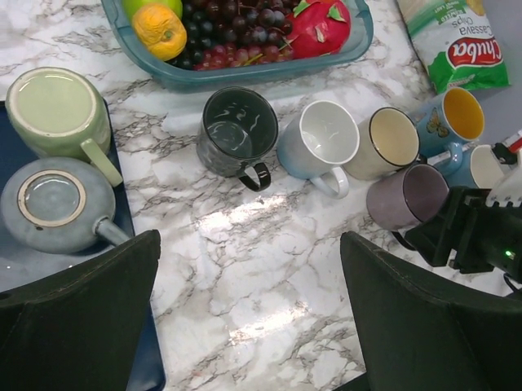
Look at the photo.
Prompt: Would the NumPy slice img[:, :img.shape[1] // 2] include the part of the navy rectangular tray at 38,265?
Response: Yes.

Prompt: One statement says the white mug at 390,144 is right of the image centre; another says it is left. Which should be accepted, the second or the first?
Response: The first.

